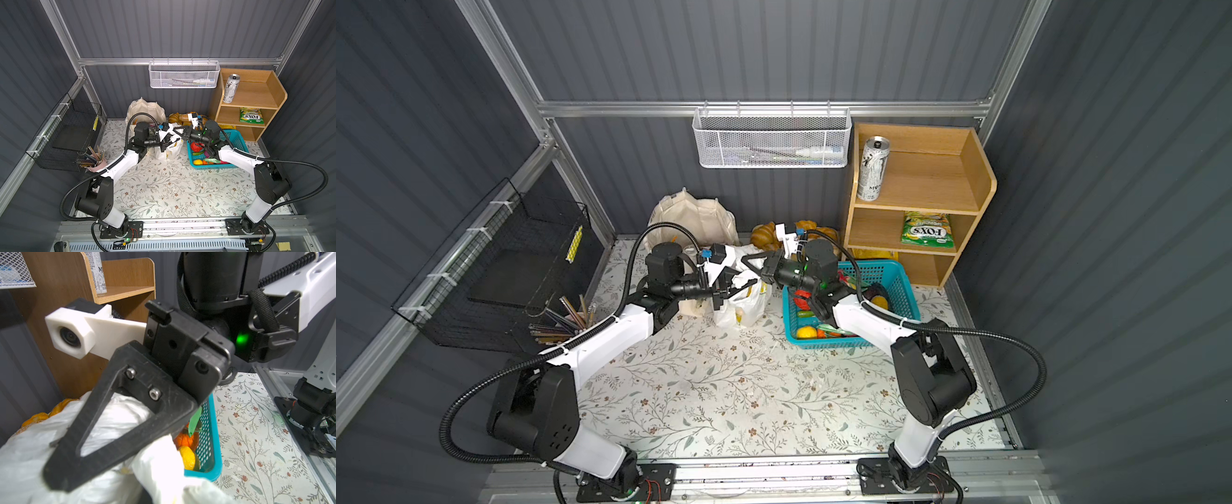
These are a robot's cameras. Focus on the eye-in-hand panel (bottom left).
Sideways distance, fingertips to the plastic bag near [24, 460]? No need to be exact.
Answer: About 6 cm to the left.
